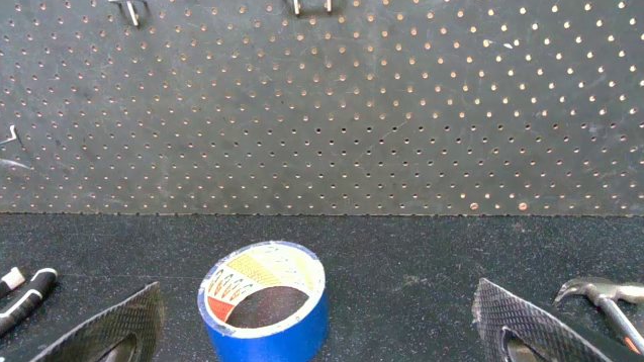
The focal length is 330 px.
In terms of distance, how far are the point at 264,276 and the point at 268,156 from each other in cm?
13.0

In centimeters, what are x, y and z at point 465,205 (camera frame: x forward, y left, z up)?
(36.3, -15.7, -2.7)

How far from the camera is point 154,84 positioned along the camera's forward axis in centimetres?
33.4

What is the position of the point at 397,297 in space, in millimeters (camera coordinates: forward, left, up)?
(281, -65, -100)

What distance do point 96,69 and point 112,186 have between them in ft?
0.45

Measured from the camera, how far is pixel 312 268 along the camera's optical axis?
0.26 m

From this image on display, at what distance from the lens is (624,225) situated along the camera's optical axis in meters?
0.34

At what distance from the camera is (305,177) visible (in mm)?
366

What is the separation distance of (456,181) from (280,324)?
237 millimetres

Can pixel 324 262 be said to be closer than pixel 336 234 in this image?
Yes

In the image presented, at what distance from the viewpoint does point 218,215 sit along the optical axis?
397 mm

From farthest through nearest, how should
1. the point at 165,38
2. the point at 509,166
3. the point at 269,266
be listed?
the point at 509,166
the point at 165,38
the point at 269,266

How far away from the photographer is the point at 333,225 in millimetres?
369

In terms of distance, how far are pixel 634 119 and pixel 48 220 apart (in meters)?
0.65

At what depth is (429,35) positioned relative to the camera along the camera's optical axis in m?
0.29

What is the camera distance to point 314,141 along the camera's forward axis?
1.134 ft

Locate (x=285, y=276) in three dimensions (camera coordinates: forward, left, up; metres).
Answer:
(0.292, 0.032, -0.085)

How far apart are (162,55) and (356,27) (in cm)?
18.8

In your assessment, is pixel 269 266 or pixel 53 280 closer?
pixel 269 266

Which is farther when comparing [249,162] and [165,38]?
[249,162]

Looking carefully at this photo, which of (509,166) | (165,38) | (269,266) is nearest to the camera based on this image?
(269,266)

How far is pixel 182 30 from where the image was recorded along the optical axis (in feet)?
1.01

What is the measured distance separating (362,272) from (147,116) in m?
0.28
